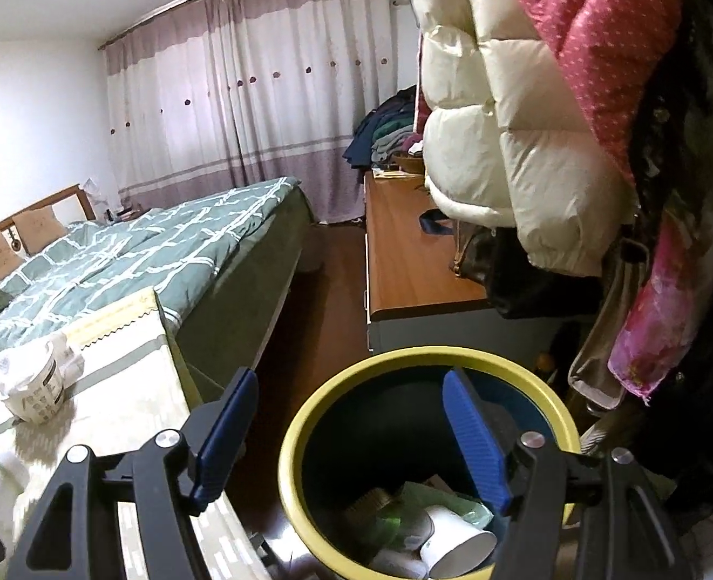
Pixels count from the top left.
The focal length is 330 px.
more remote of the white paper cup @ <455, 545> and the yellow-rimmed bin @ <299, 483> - The white paper cup.
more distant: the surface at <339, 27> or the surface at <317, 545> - The surface at <339, 27>.
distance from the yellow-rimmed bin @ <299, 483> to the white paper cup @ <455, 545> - 188 mm.
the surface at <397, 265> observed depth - 802 mm.
